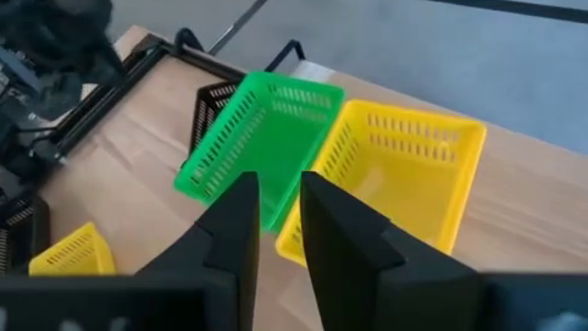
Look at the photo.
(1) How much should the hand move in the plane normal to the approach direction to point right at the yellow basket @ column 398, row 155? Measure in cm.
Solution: 14.0 right; 10.5 down
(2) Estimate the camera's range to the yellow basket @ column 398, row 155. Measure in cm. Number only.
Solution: 37.9
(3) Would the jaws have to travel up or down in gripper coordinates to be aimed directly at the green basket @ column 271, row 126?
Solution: down
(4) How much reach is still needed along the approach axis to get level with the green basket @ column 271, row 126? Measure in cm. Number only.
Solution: 31.4
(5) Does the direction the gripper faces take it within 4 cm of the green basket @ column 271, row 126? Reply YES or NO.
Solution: NO.
